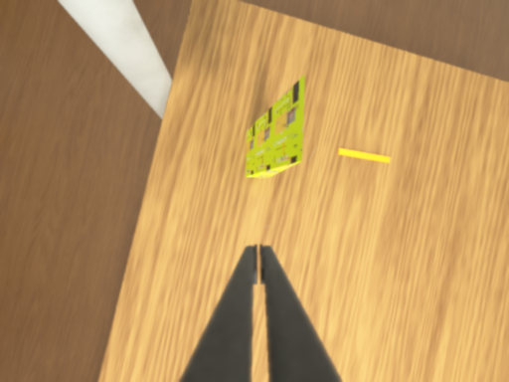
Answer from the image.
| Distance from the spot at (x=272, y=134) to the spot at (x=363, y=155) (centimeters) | 18.0 cm |
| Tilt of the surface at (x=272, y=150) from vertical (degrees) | 11° |
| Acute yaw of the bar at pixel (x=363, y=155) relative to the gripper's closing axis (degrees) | 9° |
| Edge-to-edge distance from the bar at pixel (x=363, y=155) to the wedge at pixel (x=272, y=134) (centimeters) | 10.1 cm |
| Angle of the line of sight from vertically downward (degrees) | 6° |
